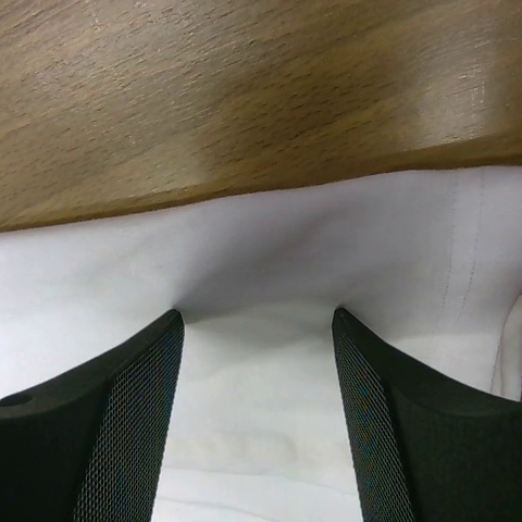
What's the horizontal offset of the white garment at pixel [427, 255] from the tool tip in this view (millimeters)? right: 54
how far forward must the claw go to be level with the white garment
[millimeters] 5
